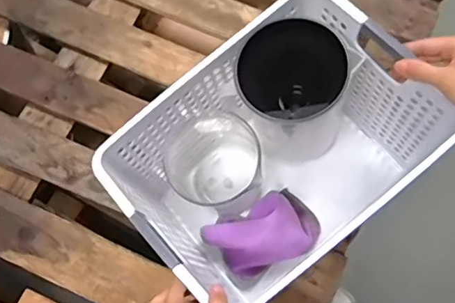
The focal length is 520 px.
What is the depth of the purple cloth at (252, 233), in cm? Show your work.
Opposite edges: (223, 260), (313, 213)
Physical size ≈ 13.8 cm
Size in the image = √((313 − 223)² + (260 − 213)²) = 102 px
Distance = focal length × physical size / size in the image = 520 × 13.8 / 102 = 70.4 cm
